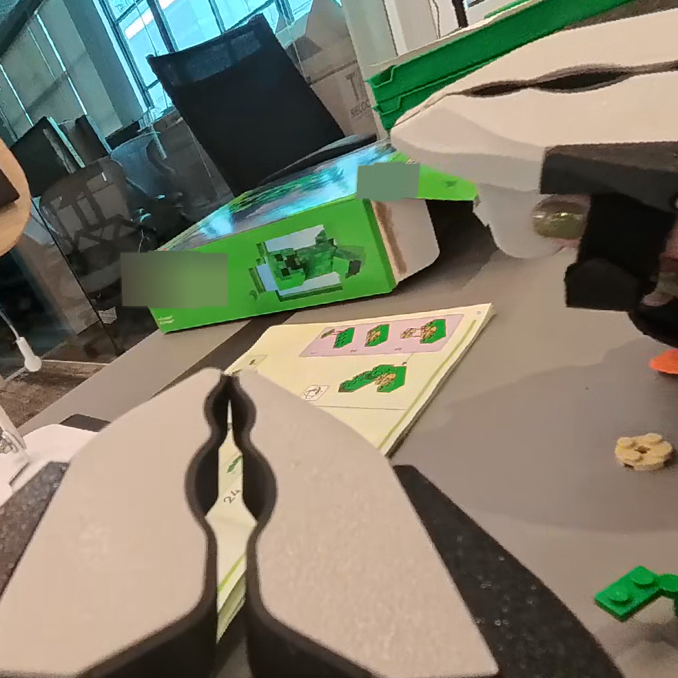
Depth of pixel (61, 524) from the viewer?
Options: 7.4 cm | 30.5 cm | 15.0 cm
7.4 cm
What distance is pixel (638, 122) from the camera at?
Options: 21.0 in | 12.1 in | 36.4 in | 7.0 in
7.0 in
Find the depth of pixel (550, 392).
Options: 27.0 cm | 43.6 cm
27.0 cm
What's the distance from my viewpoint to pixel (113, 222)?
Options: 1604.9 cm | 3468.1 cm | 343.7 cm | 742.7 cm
343.7 cm
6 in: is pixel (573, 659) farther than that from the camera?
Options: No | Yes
No
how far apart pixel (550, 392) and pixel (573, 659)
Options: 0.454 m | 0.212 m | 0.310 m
0.212 m
